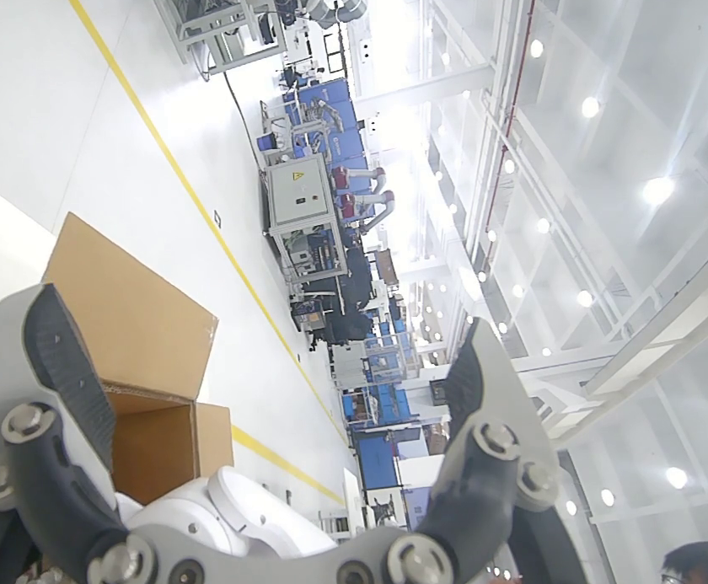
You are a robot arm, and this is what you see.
<question>I want the one farther from the camera, the spot at pixel (49, 67) or the spot at pixel (450, 131). Tell me briefly.</question>
<answer>It would be the spot at pixel (450, 131).</answer>
<question>420 cm — is the spot at pixel (233, 391) closer than that to the camera? Return a boolean.</question>
<answer>true</answer>
<question>Report the depth value at the spot at pixel (655, 29). Tell me briefly.</question>
<answer>Looks like 456 cm.</answer>
<question>What depth would a depth sensor at the camera report for the spot at pixel (104, 266)? Tell me briefly.</question>
<answer>About 33 cm.</answer>
<question>From where this photo was taken, how far away is the spot at pixel (381, 7)? Tell me briefly.</question>
<answer>Roughly 683 cm.</answer>
<question>Would you say the spot at pixel (611, 574) sits under 1000 cm away from the camera? Return a boolean.</question>
<answer>true</answer>
<question>Calculate the distance from the spot at pixel (104, 266) to the spot at pixel (450, 131). Tell me briefly.</question>
<answer>They're about 800 cm apart.</answer>
